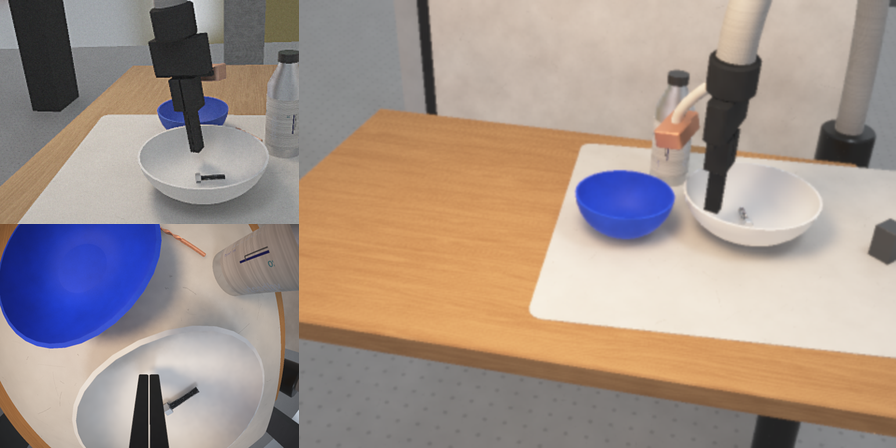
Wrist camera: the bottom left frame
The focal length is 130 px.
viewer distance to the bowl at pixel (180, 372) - 128 mm
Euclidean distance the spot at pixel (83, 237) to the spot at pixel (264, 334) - 252 mm
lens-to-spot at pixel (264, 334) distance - 144 mm
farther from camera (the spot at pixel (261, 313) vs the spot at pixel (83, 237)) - the spot at pixel (261, 313)
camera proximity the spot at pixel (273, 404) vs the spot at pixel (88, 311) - the spot at pixel (88, 311)
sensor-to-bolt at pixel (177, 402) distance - 125 mm
